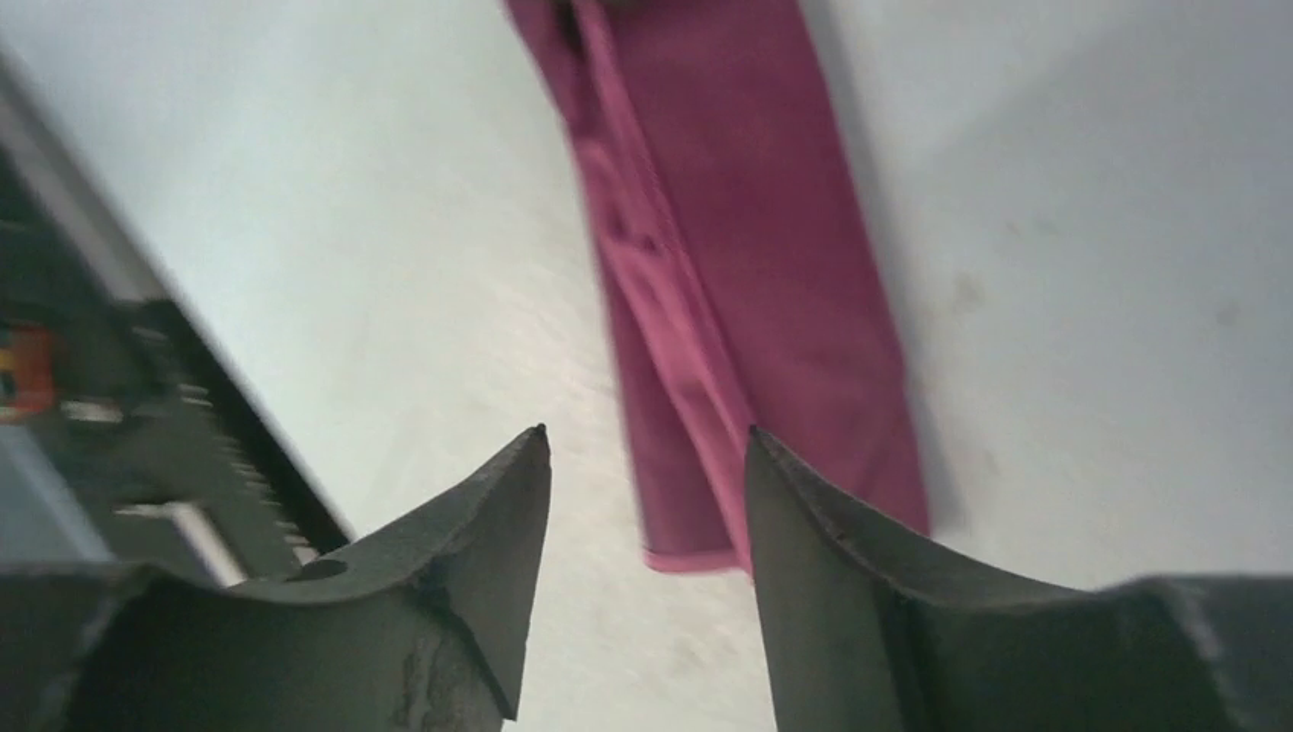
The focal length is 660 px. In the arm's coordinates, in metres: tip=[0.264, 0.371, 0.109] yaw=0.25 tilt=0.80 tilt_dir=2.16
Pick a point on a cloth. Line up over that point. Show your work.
Cloth: at (752, 324)
Where the gripper would land: (722, 384)
Gap right in the picture ≈ 0.008 m
Gap up in the picture ≈ 0.020 m
Picture right, in the arm's axes = (cos(yaw), sin(yaw)) = (cos(0.25), sin(0.25)) = (0.969, 0.247)
Picture up, in the arm's axes = (-sin(yaw), cos(yaw)) = (-0.247, 0.969)
Move = gap right × picture right + gap up × picture up = 0.008 × (0.969, 0.247) + 0.020 × (-0.247, 0.969) = (0.003, 0.021) m
Target = tip + move = (0.264, 0.371) + (0.003, 0.021) = (0.267, 0.392) m
Length of the move = √(0.003² + 0.021²) = 0.021 m
Lined up before the move (within 0.02 m)? 0.021 ≥ 0.02, so no
